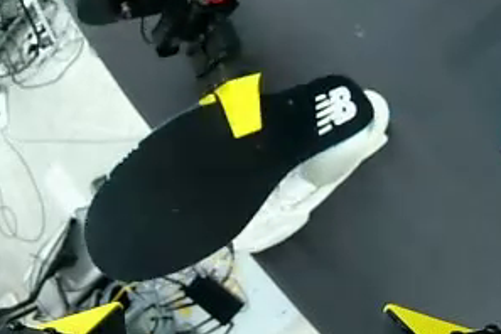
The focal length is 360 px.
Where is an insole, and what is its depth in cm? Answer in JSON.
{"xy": [188, 191], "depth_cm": 21.5}
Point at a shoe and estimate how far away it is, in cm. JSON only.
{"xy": [296, 210], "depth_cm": 44.7}
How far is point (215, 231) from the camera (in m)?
0.221
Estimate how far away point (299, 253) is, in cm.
53.4
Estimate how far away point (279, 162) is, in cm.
24.9
